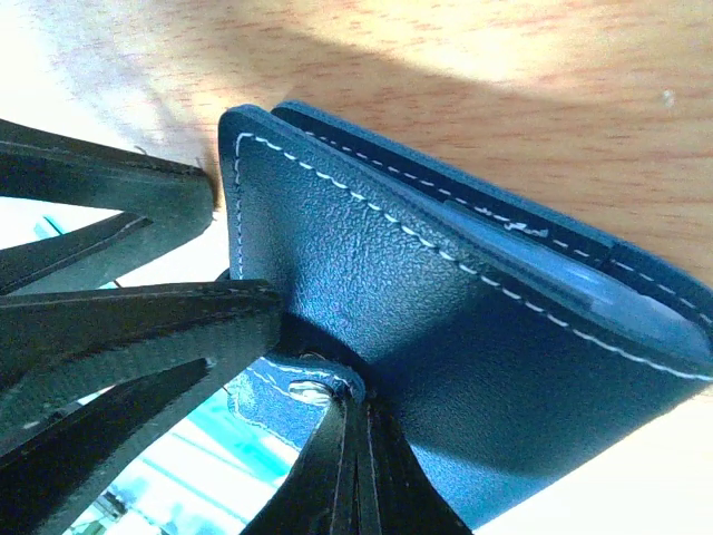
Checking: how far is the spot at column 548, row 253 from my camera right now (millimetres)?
63 mm, roughly.
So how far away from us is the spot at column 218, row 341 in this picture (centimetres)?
The depth is 7.2 cm.
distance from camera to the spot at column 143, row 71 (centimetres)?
Around 8.9 cm.
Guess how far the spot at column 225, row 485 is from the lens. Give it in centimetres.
It's about 31.3 cm away.
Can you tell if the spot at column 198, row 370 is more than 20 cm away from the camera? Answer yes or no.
no
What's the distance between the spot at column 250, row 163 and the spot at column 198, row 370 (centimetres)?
Roughly 3.7 cm.
